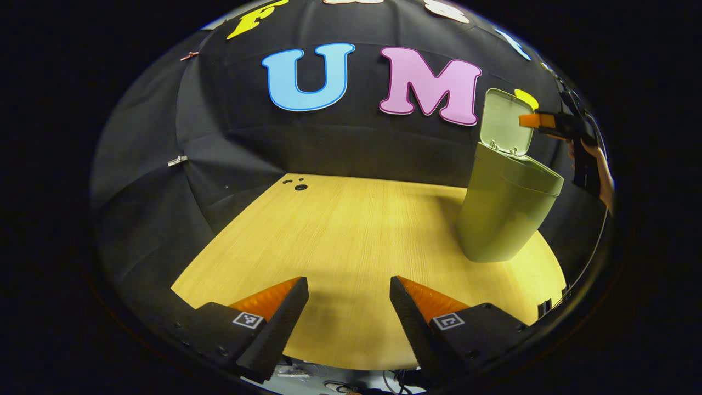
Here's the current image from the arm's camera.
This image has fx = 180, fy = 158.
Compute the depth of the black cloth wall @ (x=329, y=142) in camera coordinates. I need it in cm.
62.9
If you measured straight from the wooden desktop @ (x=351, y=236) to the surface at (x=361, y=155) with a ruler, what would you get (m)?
0.367
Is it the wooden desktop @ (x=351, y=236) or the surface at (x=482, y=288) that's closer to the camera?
surface at (x=482, y=288)
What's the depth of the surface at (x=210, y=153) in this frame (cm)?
56.2
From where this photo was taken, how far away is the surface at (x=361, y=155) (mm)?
653
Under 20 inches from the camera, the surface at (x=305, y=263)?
yep
